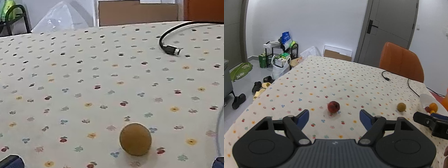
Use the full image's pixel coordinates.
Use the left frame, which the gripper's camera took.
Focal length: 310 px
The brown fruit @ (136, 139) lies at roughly 240 millimeters from the camera.
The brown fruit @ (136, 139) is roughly 26 millimeters across.
